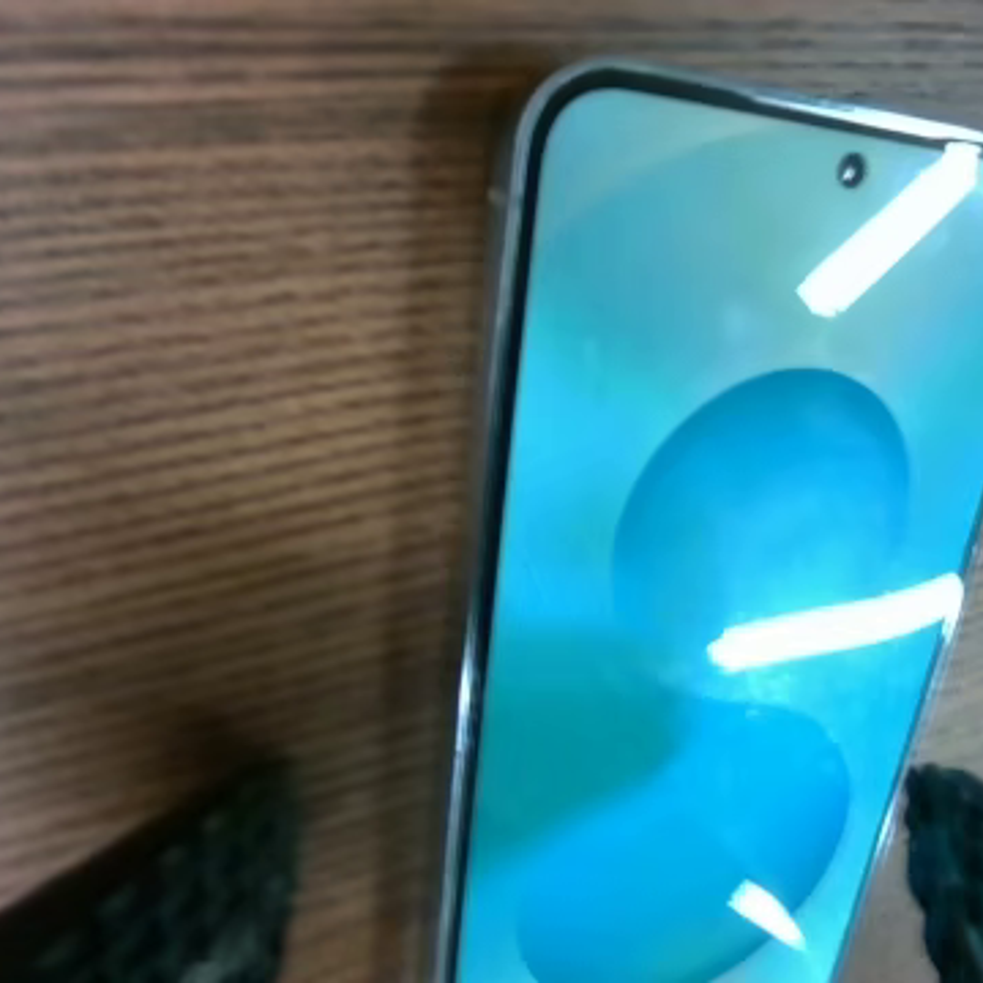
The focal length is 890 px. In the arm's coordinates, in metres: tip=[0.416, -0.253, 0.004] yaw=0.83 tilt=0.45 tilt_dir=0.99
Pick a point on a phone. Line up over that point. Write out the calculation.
Phone: pixel (782, 255)
Spot straight below the gripper: (574, 758)
Offset right in the picture ≈ 0.023 m
Offset up in the picture ≈ 0.056 m
Picture right, in the arm's axes = (cos(yaw), sin(yaw)) = (cos(0.83), sin(0.83)) = (0.675, 0.738)
Picture up, in the arm's axes = (-sin(yaw), cos(yaw)) = (-0.738, 0.675)
Move = offset right × picture right + offset up × picture up = 0.023 × (0.675, 0.738) + 0.056 × (-0.738, 0.675) = (-0.026, 0.055) m
New position = tip + move = (0.416, -0.253) + (-0.026, 0.055) = (0.390, -0.198) m
Length of the move = √((-0.026)² + 0.055²) = 0.061 m
Lined up already (within 0.02 m)? 0.061 ≥ 0.02, so no
